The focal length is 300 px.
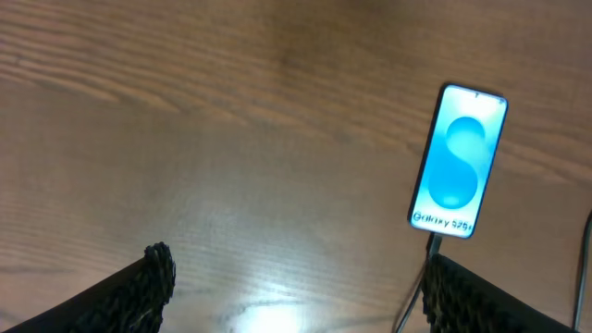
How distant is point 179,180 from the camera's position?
0.311 m

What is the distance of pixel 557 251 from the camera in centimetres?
34.9

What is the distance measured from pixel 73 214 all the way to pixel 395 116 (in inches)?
13.79

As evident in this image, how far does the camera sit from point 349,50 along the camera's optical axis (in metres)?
0.311

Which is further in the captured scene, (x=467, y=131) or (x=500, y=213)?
(x=500, y=213)

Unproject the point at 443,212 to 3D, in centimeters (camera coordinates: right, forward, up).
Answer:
(15.8, 32.5, -4.9)

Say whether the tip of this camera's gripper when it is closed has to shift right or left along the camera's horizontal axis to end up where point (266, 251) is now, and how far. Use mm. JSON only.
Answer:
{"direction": "left", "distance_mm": 33}

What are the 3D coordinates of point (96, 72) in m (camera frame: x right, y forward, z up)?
(-0.200, 0.294, 0.093)

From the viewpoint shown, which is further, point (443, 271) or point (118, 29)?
point (118, 29)

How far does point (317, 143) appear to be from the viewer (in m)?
0.317

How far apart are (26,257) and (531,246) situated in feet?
1.814

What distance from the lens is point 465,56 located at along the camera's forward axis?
32.0cm

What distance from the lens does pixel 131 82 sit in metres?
0.298

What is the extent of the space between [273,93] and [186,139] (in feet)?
0.329

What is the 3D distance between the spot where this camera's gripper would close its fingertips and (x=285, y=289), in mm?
255

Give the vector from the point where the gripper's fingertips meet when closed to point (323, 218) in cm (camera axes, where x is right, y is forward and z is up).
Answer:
(2.8, 23.0, -2.2)

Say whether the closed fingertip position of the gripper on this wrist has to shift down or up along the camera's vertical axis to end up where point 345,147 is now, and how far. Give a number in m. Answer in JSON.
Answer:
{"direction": "up", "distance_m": 0.054}

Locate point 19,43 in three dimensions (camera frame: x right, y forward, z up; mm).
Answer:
(-269, 287, 119)

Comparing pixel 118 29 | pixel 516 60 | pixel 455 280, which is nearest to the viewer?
pixel 455 280

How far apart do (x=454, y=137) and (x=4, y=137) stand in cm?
45.7

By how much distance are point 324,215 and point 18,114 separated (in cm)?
32.2

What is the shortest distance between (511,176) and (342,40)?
0.794 ft

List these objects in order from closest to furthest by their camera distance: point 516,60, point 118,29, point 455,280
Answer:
1. point 455,280
2. point 118,29
3. point 516,60

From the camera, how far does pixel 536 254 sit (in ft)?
1.140

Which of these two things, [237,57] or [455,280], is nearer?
[455,280]

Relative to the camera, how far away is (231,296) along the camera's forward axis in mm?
326

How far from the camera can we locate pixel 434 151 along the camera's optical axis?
1.047 ft
